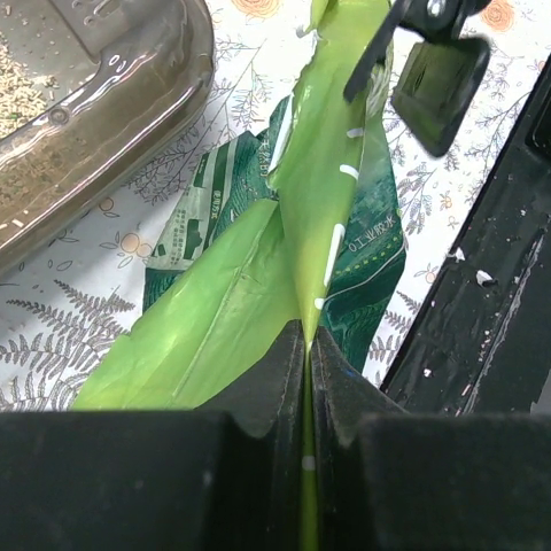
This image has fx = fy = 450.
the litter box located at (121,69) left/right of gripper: Left
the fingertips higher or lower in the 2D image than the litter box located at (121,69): Lower
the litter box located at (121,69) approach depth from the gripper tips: 13 cm
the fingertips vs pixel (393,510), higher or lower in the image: Higher
